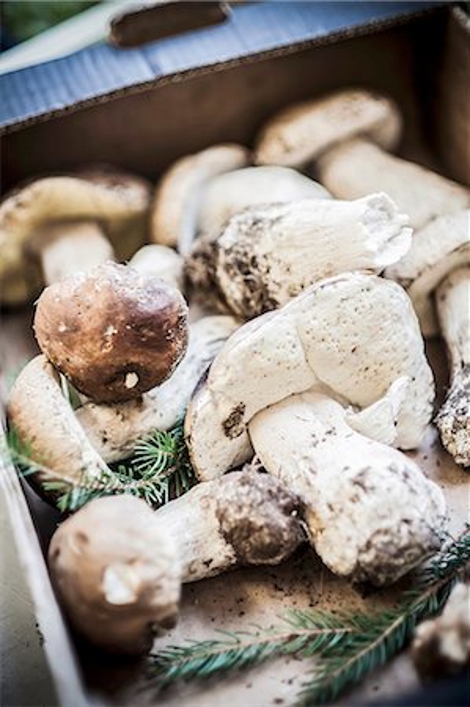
how big is the small mushroom at (165,552) lengthwise 97 mm.
How wide must the gripper open to fit around the mushroom cap at (308,355)? 105 mm.
Width across the brown mushroom cap at (117,574), please. 60 mm.
At what distance from the camera does the mushroom cap at (308,355) appear? 657 mm.
Work out how far the brown mushroom cap at (117,574) is from the mushroom cap at (308,355). 137 mm.
